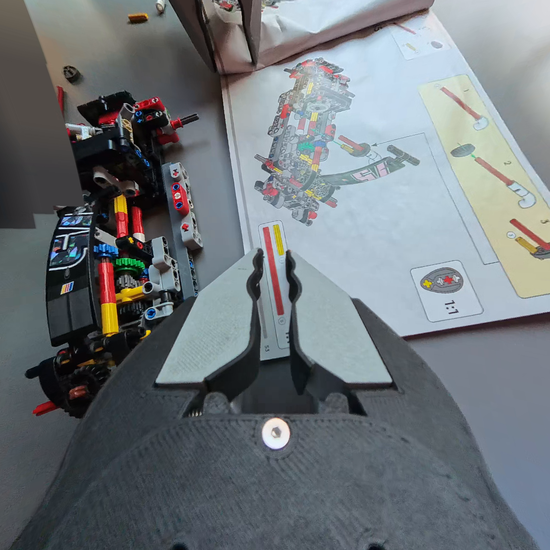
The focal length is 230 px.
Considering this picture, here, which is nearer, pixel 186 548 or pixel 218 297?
pixel 186 548

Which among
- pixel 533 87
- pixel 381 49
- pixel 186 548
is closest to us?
pixel 186 548

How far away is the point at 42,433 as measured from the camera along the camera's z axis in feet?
0.491

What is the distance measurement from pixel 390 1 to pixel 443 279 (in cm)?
23.4

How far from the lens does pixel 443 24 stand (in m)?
0.196

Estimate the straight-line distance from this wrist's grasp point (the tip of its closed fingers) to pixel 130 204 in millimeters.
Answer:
120

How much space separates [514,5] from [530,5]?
1.2cm

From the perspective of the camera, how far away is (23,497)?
0.140 metres

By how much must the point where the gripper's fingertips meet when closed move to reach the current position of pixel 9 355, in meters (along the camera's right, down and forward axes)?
(-0.194, 0.073, 0.016)

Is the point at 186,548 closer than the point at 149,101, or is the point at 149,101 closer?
the point at 186,548

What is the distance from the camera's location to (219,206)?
0.181 metres

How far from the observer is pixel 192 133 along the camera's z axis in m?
0.206

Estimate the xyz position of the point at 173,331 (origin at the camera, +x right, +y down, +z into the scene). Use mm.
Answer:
(-35, 19, 79)

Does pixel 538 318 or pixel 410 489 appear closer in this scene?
pixel 410 489

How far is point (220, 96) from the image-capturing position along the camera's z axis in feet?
0.698

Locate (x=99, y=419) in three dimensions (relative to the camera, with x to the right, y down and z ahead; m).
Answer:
(-0.042, 0.035, 0.055)

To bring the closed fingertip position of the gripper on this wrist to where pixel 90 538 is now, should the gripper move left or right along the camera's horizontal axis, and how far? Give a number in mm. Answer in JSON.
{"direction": "left", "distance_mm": 29}

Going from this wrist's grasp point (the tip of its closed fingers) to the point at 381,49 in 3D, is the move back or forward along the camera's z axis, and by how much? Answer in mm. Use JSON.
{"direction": "forward", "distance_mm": 42}

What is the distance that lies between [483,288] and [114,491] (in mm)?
180

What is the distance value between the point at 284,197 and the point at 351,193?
0.048 meters

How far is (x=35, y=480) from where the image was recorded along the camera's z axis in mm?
142

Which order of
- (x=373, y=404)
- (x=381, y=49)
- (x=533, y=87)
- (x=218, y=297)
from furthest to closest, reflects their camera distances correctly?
(x=381, y=49) > (x=533, y=87) > (x=218, y=297) > (x=373, y=404)

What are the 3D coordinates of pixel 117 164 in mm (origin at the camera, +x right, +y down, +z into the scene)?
(-104, -73, 152)

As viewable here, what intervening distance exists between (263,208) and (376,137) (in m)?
0.101

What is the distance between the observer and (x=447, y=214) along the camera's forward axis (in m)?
0.150

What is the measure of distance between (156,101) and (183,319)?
19.1cm

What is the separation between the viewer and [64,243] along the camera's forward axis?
0.397 feet
